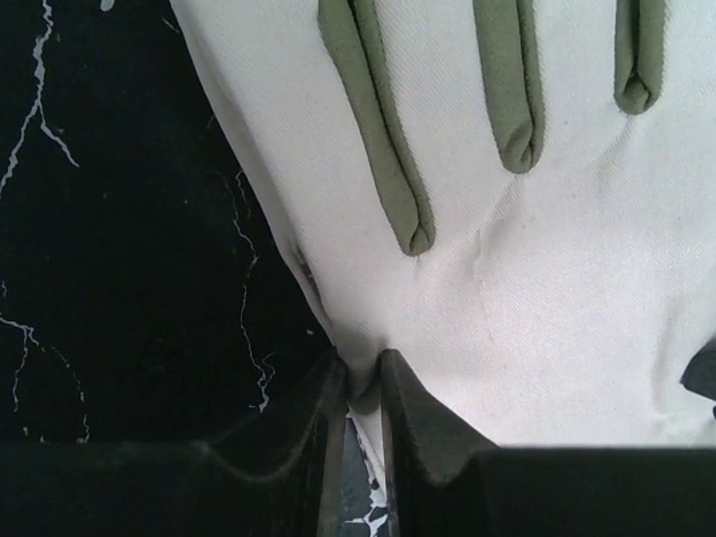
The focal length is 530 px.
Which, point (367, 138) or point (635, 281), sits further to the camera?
point (635, 281)

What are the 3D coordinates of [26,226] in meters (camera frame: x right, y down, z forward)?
(-0.070, -0.009, 0.111)

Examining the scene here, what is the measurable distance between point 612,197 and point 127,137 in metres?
0.127

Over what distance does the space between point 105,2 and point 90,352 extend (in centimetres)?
7.6

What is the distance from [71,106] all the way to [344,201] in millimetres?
60

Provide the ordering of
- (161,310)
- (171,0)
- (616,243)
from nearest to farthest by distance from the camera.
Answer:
(171,0) → (161,310) → (616,243)

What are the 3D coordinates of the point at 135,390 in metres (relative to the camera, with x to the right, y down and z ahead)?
(-0.055, 0.030, 0.129)

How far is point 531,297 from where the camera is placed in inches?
6.05

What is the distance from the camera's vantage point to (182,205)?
12.3 centimetres

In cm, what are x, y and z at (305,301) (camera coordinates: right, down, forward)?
(-1.4, 0.9, 14.3)

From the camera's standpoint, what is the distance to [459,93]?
0.412 feet

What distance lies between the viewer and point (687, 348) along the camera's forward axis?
0.178 metres

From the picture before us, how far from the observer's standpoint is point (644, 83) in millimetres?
137

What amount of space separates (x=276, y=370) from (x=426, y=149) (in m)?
0.071

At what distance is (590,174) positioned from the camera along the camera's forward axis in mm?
144

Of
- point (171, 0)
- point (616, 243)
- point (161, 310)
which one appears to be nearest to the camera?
point (171, 0)

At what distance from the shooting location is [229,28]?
4.15 inches

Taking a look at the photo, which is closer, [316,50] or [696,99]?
[316,50]

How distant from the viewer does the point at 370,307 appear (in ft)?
0.448

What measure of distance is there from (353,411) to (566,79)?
106 mm

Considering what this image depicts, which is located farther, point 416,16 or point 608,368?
point 608,368

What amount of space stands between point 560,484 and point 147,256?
11.1cm

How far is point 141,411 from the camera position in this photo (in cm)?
13.1
